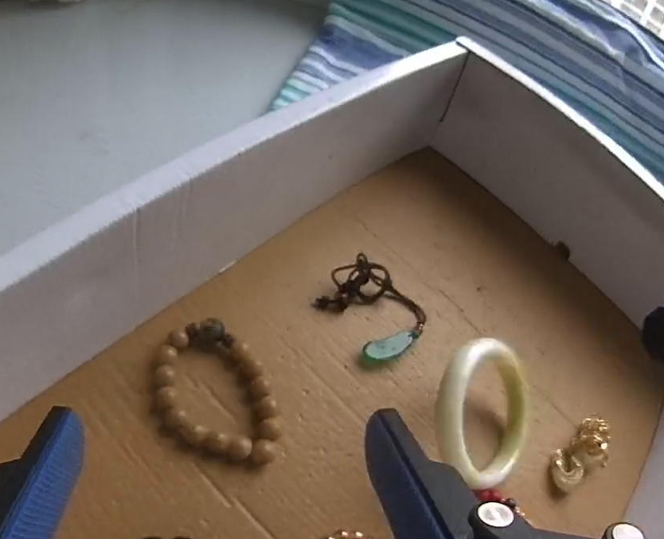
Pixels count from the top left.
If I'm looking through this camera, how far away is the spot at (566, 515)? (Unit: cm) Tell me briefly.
Roughly 24.3 centimeters from the viewpoint.
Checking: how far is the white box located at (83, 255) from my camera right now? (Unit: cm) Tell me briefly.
Estimated at 16.9 centimeters.
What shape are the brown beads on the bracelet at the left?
The brown beads are round.
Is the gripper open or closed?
It is open.
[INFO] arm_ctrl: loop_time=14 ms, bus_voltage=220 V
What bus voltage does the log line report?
220 V
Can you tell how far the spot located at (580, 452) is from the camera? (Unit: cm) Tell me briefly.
Roughly 26.4 centimeters from the viewpoint.
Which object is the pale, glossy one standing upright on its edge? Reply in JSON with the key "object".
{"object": "bangle"}
